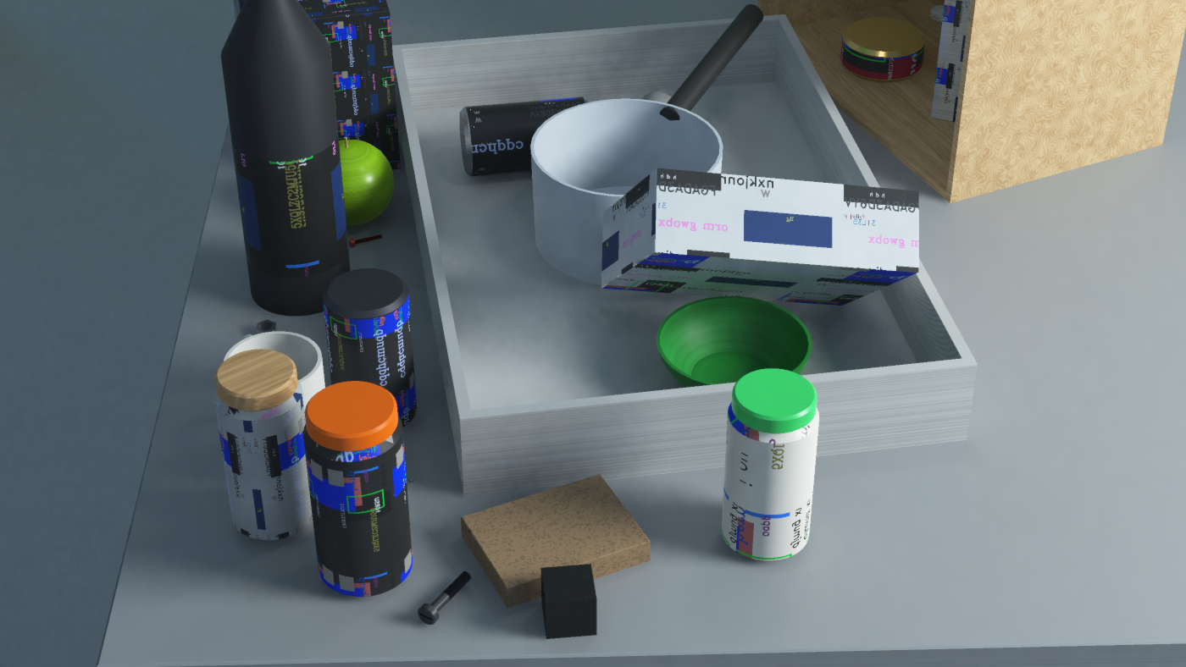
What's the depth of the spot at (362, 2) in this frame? 1.79m
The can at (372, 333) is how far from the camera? 1.48m
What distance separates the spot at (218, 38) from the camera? 3.82m
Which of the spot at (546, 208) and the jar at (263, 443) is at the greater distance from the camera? the spot at (546, 208)
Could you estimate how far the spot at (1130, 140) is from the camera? 1.88m
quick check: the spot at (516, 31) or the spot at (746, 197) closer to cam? the spot at (746, 197)
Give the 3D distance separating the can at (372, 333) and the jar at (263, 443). 0.14m
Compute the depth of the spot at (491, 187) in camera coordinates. 1.84m
